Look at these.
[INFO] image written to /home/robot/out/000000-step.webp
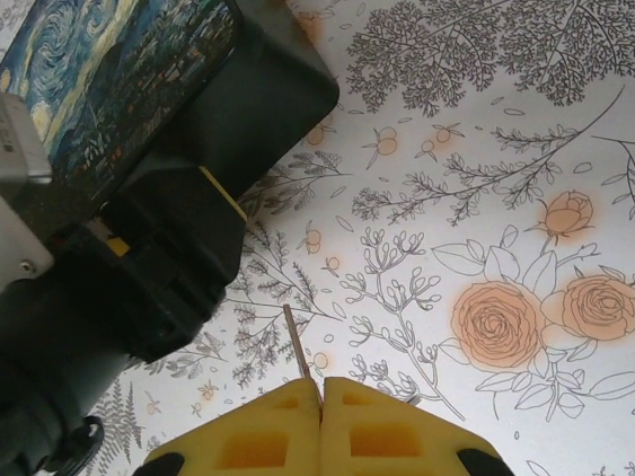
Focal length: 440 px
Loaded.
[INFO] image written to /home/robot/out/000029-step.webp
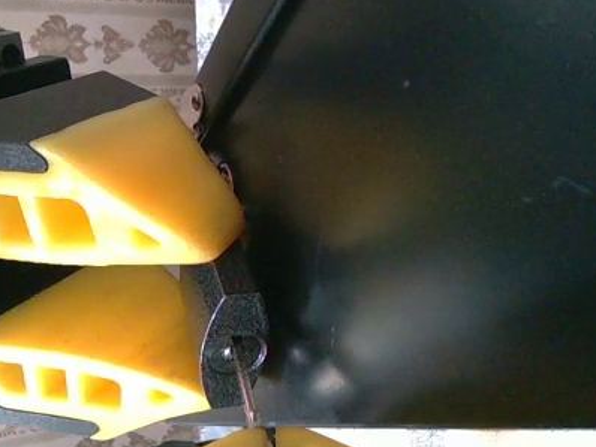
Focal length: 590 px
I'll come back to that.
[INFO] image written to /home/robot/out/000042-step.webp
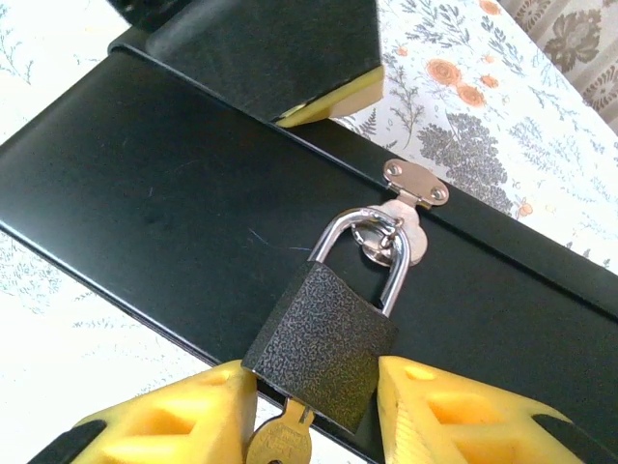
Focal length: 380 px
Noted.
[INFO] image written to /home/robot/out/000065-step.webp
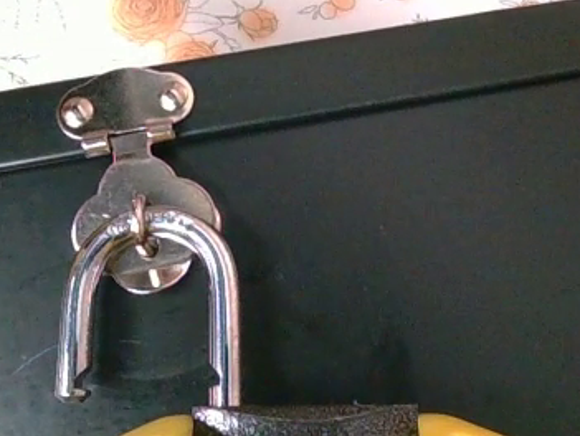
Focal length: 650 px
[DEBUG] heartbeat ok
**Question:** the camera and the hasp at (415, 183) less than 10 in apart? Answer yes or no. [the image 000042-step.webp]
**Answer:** Yes.

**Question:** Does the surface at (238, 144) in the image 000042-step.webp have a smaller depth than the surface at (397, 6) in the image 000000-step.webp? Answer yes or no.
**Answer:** Yes.

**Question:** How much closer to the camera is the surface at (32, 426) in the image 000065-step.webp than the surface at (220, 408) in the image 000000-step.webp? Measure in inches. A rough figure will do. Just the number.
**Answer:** 8

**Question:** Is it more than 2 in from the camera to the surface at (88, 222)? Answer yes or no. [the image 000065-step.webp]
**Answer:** Yes.

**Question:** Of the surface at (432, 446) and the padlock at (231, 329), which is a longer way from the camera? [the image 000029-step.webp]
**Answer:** surface at (432, 446)

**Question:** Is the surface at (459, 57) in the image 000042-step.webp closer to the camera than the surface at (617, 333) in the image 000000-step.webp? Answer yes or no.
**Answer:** No.

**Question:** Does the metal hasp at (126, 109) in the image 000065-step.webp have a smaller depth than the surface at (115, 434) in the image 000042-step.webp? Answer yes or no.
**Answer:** No.

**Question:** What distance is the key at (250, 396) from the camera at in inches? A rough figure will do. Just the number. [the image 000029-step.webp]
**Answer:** 4

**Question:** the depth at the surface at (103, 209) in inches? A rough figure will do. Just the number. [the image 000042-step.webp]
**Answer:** 4

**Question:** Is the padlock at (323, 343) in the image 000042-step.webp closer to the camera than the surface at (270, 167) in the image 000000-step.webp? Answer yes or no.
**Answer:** Yes.

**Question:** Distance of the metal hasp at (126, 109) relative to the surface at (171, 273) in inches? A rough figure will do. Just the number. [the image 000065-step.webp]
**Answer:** 1

